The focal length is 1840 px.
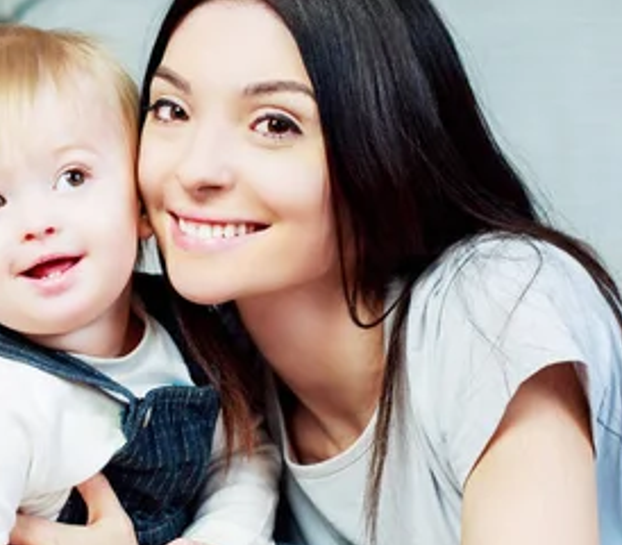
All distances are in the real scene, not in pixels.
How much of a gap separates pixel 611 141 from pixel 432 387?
2.00 m

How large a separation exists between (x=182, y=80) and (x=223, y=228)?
12 cm

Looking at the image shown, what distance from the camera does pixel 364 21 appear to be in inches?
54.8

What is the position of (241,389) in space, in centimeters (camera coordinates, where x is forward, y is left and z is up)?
(149, 6, -9)

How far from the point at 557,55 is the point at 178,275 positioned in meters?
2.08

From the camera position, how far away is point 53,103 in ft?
4.38

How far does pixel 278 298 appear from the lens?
4.81 ft

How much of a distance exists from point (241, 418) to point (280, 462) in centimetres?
8

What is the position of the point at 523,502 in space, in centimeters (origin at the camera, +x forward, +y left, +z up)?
(129, -15, -16)

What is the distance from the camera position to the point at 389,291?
147cm

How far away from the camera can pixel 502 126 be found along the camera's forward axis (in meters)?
3.31

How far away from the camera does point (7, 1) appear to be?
5520 millimetres

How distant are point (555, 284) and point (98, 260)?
1.11ft

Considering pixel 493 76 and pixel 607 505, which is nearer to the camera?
pixel 607 505

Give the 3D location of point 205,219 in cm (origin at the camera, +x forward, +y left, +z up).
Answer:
(137, 8, 4)

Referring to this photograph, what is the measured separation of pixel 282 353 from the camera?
1.49m

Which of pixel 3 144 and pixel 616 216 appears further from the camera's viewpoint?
pixel 616 216

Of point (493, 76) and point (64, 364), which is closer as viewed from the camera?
point (64, 364)

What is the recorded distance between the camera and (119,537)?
1.33 meters

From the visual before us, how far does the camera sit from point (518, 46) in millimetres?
3351

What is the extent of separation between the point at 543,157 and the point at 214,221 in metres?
2.01
